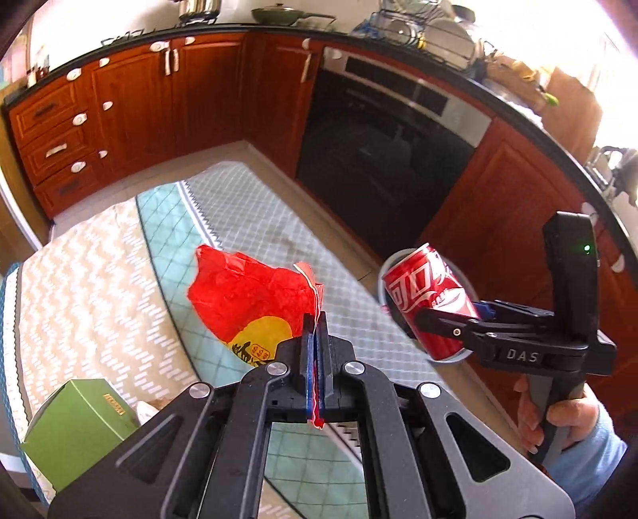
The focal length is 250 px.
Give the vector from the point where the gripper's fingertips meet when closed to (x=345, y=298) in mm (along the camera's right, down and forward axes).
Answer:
(41, 12, 163)

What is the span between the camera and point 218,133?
1.148 meters

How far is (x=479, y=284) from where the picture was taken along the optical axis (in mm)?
576

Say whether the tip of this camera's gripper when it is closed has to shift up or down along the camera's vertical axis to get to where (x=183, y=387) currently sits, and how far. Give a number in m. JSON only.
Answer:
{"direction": "down", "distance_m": 0.093}

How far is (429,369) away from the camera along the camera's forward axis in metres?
0.253

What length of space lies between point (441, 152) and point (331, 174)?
458 mm

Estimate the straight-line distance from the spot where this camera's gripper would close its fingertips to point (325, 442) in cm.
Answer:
15.4

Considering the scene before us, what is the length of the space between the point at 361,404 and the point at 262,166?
129.9 cm

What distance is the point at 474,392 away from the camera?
0.683m

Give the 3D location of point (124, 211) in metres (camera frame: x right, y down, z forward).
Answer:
(-0.298, -0.076, 0.301)

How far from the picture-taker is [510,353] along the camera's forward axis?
0.099m

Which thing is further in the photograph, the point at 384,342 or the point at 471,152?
the point at 471,152

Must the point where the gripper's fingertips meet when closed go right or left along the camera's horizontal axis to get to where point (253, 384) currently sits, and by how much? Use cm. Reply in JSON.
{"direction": "left", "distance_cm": 1.8}

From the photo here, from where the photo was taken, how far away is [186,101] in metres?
0.877

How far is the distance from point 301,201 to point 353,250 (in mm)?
339

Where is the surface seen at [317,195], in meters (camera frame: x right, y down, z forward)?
(0.023, -0.274, 1.025)

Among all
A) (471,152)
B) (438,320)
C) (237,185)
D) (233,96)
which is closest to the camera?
(438,320)

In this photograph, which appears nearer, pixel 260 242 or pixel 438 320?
pixel 438 320

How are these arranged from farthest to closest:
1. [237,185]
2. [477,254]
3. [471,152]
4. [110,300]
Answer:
[477,254] → [471,152] → [237,185] → [110,300]

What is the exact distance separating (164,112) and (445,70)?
1.136 metres

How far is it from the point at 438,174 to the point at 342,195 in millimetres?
405

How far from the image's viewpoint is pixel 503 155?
0.388 m

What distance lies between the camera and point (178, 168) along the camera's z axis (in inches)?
42.67

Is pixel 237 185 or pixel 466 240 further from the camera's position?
pixel 466 240

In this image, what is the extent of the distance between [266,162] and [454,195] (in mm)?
991

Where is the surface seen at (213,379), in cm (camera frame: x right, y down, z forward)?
(-9.9, 12.0, 21.0)

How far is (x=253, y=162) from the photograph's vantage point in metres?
1.220
